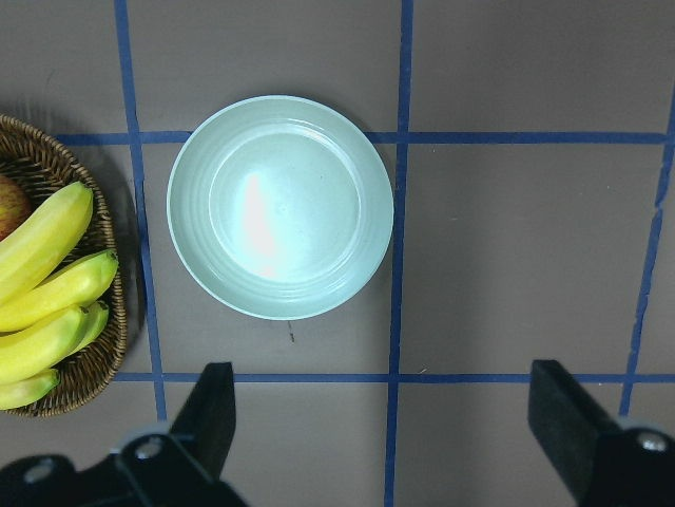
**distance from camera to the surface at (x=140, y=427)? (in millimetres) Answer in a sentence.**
Relative to the camera, the surface at (x=140, y=427) sits at a depth of 517 millimetres.

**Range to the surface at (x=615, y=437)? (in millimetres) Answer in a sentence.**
The range from the camera to the surface at (x=615, y=437) is 106 millimetres.

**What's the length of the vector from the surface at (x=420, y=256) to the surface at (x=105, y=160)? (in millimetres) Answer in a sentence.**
The distance of the surface at (x=420, y=256) from the surface at (x=105, y=160) is about 301 millimetres.

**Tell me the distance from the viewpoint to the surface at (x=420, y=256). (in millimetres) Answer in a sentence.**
Measured from the camera, the surface at (x=420, y=256) is 467 millimetres away.

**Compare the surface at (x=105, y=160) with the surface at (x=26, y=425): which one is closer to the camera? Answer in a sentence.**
Between the surface at (x=26, y=425) and the surface at (x=105, y=160), the nearer to the camera turns out to be the surface at (x=105, y=160).

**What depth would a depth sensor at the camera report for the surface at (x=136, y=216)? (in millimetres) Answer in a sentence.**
The distance between the camera and the surface at (x=136, y=216) comes out to 458 millimetres.

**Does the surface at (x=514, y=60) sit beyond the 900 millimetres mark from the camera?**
no

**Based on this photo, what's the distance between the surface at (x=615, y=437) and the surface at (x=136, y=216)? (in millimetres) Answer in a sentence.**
The estimated distance from the surface at (x=136, y=216) to the surface at (x=615, y=437) is 440 millimetres.

